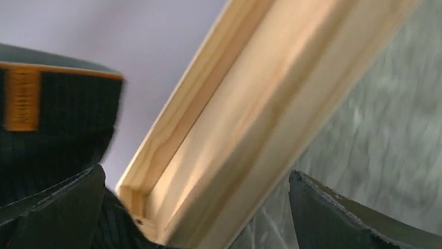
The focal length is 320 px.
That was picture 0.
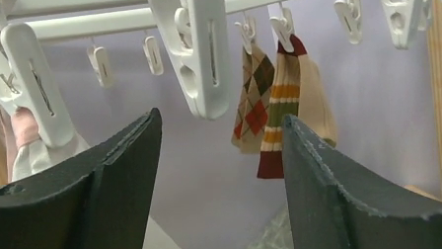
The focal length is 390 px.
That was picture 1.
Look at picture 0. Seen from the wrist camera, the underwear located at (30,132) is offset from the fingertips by 78 mm to the left.
